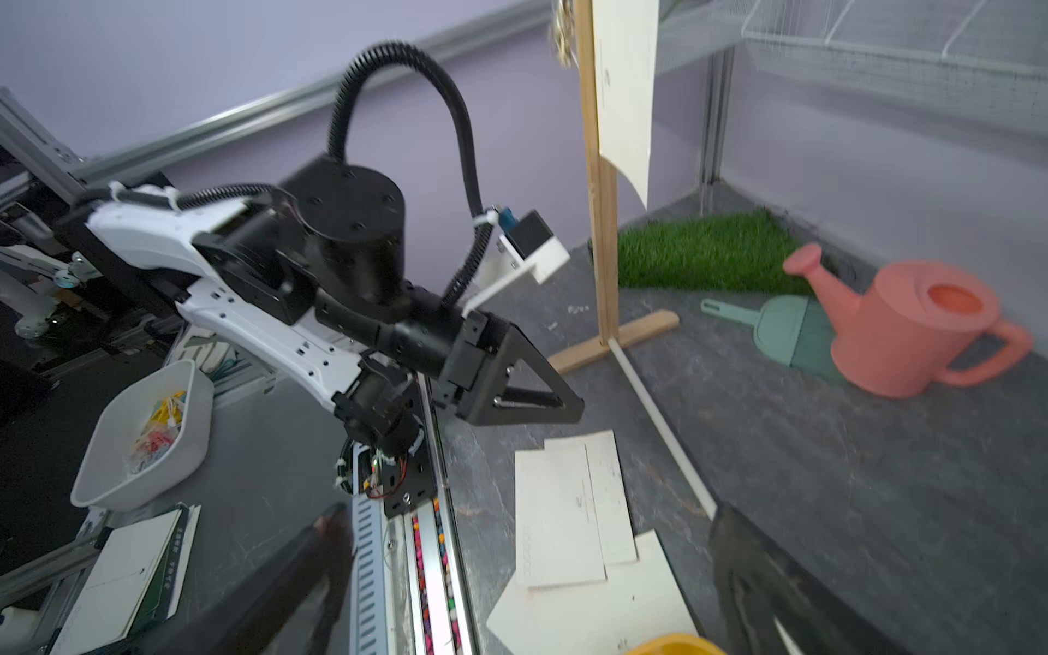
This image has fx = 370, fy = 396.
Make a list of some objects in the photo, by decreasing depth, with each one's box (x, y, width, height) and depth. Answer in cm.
- white plastic bin: [70, 360, 143, 151], 58.7 cm
- green artificial grass mat: [618, 209, 194, 86], 57.5 cm
- green dustpan: [700, 295, 109, 71], 52.0 cm
- notebook: [51, 505, 149, 150], 47.4 cm
- white paper sheet: [51, 511, 129, 144], 45.6 cm
- white paper sheet: [515, 443, 90, 144], 41.4 cm
- white paper sheet: [544, 431, 93, 133], 40.6 cm
- white stick: [608, 339, 109, 181], 39.5 cm
- pink watering can: [783, 243, 250, 155], 37.9 cm
- wooden stand: [549, 0, 130, 374], 36.8 cm
- white paper sheet: [487, 531, 211, 124], 36.0 cm
- white paper sheet: [592, 0, 67, 208], 24.6 cm

